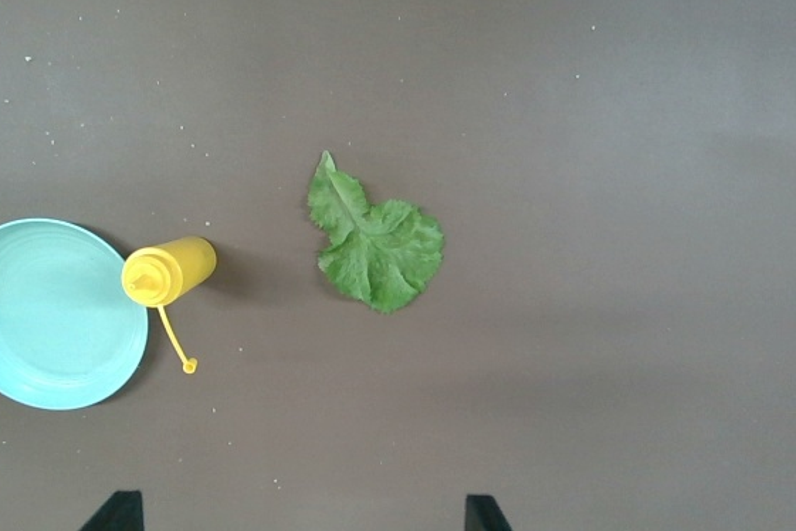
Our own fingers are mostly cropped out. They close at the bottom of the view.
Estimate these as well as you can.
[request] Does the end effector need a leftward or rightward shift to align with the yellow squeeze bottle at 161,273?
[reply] I'd say left.
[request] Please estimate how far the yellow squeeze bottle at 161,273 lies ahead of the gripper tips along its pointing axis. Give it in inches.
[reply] I'd say 10.4 in.
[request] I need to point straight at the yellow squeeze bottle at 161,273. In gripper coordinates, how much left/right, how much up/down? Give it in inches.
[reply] Move 5.0 in left and 2.2 in up.
